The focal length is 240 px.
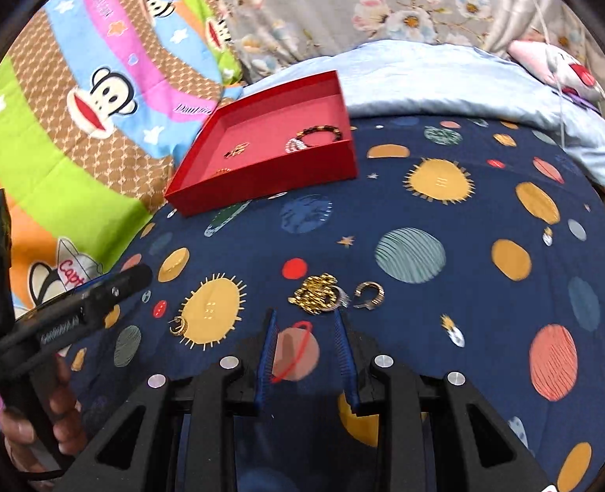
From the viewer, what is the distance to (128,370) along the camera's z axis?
0.530ft

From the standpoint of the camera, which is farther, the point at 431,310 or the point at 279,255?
the point at 279,255

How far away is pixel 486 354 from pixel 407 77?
22.02 inches

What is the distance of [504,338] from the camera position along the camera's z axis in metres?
0.097

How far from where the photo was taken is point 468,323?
0.114 meters

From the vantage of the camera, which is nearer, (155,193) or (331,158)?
(331,158)

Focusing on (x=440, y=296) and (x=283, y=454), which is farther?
(x=440, y=296)

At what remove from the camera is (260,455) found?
98 mm

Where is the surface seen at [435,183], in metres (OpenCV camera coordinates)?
(0.125, -0.060, 0.200)

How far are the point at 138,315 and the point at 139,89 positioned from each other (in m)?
0.597

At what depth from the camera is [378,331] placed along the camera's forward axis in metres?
0.132

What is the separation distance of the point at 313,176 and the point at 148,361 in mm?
239

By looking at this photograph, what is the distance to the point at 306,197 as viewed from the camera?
242mm

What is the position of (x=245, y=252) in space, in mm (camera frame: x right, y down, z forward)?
(-52, 5, 217)

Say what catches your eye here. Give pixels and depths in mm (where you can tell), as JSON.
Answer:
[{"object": "silver ring", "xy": [369, 294]}, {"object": "red tray", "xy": [264, 177], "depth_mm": 247}, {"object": "gold earring", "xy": [180, 328], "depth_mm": 176}]

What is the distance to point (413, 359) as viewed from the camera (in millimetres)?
113

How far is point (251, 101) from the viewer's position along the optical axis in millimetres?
388

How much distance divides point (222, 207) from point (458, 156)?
0.288 meters
